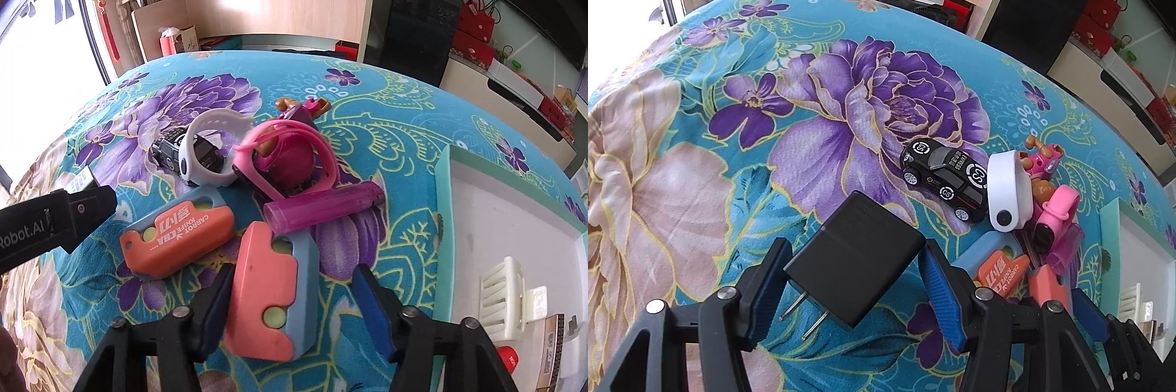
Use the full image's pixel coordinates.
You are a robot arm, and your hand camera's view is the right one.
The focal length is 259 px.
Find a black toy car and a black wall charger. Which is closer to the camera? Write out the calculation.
Black toy car: at (939, 178), depth ≈ 15.8 cm
Black wall charger: at (856, 255), depth ≈ 10.1 cm
Depths: 10.1 < 15.8
Answer: black wall charger
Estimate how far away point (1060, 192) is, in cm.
13.2
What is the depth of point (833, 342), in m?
0.12
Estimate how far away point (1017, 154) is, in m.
0.15
